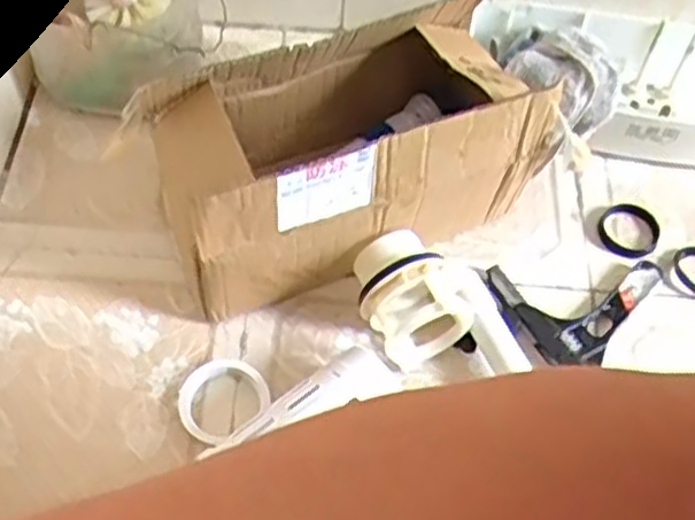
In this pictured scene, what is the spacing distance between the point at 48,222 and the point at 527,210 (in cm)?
44.1

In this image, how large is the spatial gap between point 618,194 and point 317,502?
68.4 cm

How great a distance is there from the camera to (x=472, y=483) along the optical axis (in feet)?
0.665

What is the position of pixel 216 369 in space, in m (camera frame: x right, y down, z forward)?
(-0.106, 0.088, 0.684)

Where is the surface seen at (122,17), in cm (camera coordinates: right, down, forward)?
(-21.5, -23.1, 81.1)

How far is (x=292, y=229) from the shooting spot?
63.7 cm

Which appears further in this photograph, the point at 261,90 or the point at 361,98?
the point at 361,98

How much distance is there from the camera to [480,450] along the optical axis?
209 mm

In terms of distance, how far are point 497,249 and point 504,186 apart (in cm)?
8.5

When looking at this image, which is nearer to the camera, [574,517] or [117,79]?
[574,517]

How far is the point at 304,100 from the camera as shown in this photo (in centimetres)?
76.2

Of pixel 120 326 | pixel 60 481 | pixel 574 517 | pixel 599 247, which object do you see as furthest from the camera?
pixel 599 247

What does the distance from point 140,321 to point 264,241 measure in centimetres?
15.2

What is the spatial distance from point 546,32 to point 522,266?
0.243 m

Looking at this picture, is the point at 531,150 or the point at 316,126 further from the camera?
the point at 316,126

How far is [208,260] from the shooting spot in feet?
2.067

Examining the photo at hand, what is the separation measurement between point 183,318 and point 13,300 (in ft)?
0.475

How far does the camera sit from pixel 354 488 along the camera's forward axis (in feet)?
0.654

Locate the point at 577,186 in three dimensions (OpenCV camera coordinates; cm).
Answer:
(21.8, -7.0, 81.7)

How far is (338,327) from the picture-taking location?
73.0 cm

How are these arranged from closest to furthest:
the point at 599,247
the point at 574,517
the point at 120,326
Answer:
1. the point at 574,517
2. the point at 120,326
3. the point at 599,247

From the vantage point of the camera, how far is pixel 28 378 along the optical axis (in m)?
0.677

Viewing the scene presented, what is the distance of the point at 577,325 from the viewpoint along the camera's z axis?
2.413 feet
